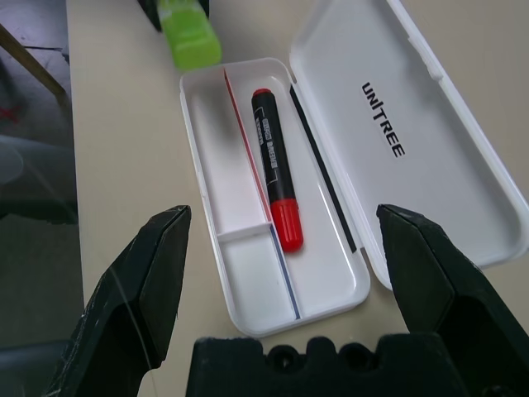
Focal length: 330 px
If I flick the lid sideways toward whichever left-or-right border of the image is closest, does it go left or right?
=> right
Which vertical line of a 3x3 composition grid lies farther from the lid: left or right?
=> left
